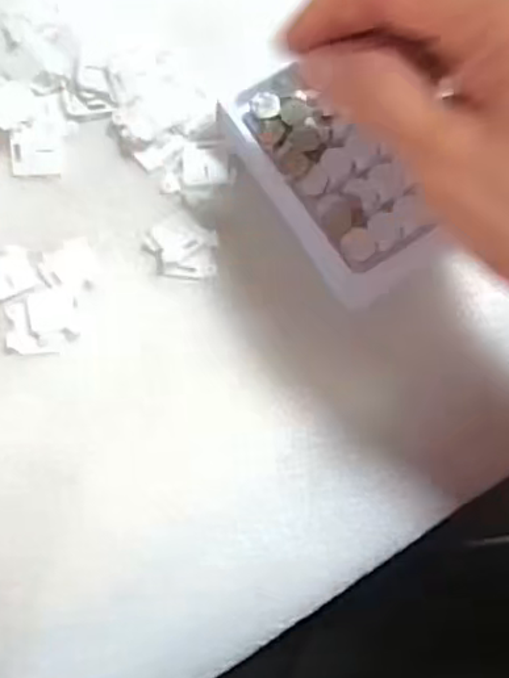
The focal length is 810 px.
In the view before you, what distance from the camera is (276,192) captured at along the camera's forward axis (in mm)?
303

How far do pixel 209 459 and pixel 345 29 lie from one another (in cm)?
15.7

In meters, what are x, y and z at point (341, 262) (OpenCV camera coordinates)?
(0.032, -0.029, 0.296)

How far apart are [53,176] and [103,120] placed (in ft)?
0.10

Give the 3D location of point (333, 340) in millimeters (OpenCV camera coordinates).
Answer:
(29, 0, 300)

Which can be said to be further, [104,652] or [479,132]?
[104,652]

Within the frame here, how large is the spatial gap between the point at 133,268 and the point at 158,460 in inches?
2.92

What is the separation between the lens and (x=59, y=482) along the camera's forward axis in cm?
29.6

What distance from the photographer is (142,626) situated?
11.50 inches

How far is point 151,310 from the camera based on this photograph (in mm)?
307

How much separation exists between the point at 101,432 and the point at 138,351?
33mm

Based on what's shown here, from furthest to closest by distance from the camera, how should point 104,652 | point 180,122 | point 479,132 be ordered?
point 180,122, point 104,652, point 479,132

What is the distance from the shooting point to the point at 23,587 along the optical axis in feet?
0.95

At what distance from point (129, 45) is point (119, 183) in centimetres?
6.0

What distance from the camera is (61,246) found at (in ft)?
1.03

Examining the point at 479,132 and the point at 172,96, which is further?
the point at 172,96

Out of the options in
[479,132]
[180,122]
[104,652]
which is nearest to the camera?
[479,132]

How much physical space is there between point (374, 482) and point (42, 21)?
0.23 m

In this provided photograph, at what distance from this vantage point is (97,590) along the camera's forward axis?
0.29 m

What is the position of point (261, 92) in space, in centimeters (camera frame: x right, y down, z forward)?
(0.2, -9.4, 30.4)

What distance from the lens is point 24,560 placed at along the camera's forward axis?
11.48 inches

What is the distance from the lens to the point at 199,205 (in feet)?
1.04
